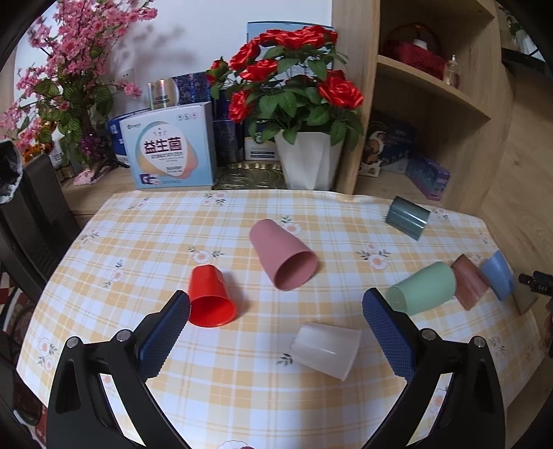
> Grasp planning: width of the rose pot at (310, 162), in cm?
about 13.8cm
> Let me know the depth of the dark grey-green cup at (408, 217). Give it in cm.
about 39.7cm
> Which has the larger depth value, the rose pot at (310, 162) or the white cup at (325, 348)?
the rose pot
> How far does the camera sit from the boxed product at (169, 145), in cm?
about 50.4cm
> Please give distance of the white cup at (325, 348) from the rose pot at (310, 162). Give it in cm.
about 38.2cm
